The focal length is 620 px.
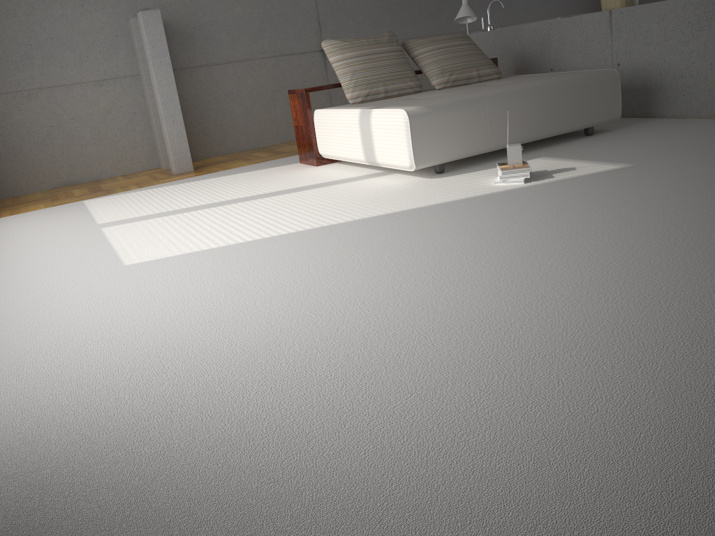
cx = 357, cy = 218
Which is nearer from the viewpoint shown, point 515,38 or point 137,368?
point 137,368

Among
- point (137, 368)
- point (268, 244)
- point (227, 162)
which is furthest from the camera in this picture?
point (227, 162)

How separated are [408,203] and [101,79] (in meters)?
4.72

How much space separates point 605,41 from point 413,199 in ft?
10.9

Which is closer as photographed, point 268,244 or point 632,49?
point 268,244

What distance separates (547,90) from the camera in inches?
189

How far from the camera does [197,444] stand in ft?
5.17

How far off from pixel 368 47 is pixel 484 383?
14.7ft

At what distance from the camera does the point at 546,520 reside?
1.17 meters

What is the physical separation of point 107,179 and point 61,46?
1507 millimetres

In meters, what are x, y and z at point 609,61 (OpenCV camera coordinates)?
(2.44, -1.51, 5.95)

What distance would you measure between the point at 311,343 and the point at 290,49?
6.46m

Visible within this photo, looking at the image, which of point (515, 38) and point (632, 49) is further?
point (515, 38)

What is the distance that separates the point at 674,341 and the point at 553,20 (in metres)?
5.42

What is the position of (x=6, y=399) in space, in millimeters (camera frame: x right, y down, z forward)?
(-1125, 581, 1980)

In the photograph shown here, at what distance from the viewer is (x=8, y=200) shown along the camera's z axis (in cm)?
649

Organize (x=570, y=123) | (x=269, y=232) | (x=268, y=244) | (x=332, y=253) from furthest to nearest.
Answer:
1. (x=570, y=123)
2. (x=269, y=232)
3. (x=268, y=244)
4. (x=332, y=253)

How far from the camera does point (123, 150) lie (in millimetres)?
7170

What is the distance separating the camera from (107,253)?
3654 millimetres

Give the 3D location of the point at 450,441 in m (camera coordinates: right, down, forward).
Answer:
(0.22, 0.52, 1.44)

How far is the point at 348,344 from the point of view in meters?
2.01

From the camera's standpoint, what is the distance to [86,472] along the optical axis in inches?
60.1

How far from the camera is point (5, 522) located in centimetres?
139
